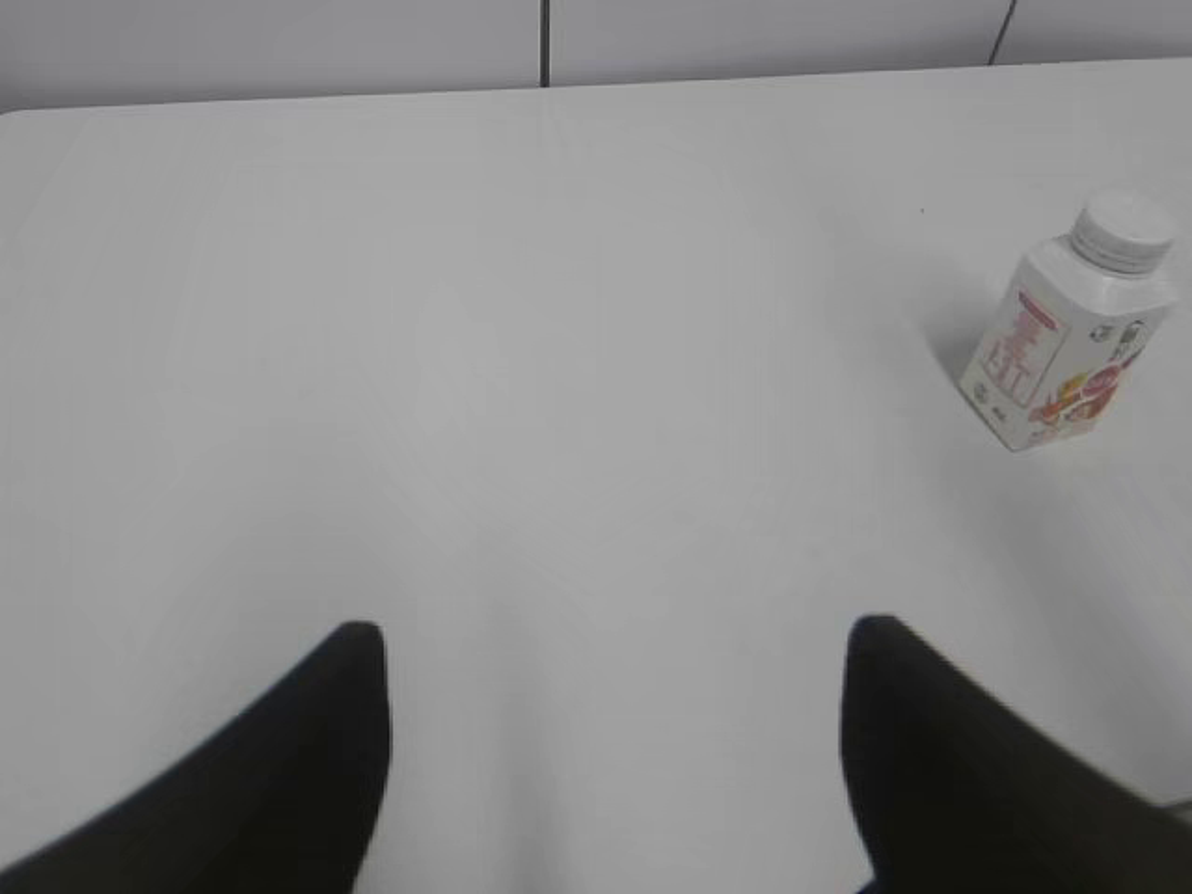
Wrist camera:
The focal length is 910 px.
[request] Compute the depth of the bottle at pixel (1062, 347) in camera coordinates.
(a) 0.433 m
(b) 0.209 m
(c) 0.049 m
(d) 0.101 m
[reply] (a)
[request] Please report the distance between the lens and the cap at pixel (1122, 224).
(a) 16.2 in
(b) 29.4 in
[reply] (a)
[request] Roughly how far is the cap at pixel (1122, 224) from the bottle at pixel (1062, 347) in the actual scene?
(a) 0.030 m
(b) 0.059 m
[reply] (b)
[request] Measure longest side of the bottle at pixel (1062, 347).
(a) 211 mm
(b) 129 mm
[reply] (b)
